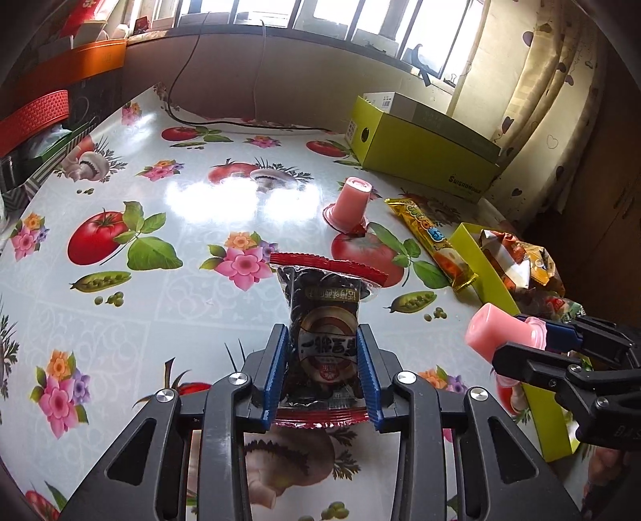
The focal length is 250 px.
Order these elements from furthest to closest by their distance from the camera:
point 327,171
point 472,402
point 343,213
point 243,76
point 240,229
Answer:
point 243,76
point 327,171
point 343,213
point 240,229
point 472,402

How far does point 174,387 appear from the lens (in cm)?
10.3

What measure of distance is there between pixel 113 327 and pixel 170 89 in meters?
0.462

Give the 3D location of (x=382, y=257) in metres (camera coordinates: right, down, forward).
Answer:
(0.058, -0.011, 0.217)

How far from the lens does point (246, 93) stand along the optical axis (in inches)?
17.72

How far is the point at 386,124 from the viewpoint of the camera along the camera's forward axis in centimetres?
30.0

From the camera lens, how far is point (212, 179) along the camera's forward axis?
23.6cm

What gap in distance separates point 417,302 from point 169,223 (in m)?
0.217

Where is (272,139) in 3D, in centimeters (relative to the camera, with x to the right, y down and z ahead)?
(-7.6, -21.0, 35.4)

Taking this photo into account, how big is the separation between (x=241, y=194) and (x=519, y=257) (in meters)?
0.286

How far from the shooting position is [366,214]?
0.848 ft

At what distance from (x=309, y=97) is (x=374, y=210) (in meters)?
0.417

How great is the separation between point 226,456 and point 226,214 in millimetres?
194

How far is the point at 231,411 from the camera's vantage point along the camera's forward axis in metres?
0.062

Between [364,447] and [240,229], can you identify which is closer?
[364,447]

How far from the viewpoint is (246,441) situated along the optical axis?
0.097 meters

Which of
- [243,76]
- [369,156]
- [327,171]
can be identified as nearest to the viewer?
[327,171]

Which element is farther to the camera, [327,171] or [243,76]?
[243,76]

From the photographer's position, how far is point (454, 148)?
32.7 cm

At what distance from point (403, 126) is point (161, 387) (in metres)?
0.397

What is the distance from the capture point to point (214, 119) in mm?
379

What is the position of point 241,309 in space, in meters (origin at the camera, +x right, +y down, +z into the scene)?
(-0.048, 0.025, 0.147)

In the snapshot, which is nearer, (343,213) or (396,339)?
(396,339)
